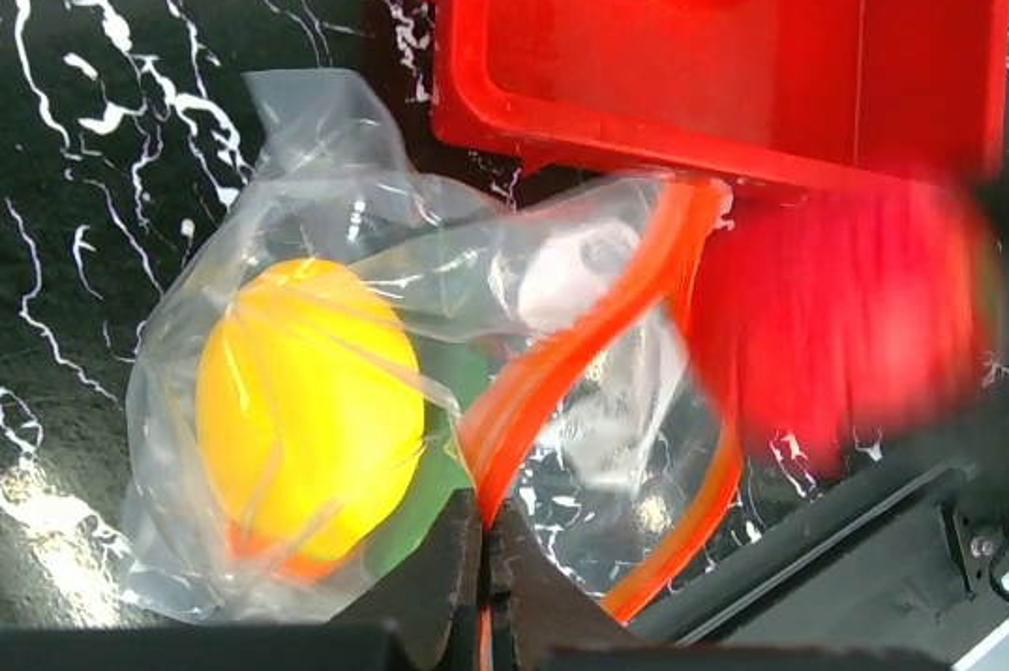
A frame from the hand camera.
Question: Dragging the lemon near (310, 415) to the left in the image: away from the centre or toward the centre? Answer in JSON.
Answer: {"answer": "away from the centre"}

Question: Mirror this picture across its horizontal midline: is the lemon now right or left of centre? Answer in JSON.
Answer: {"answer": "left"}

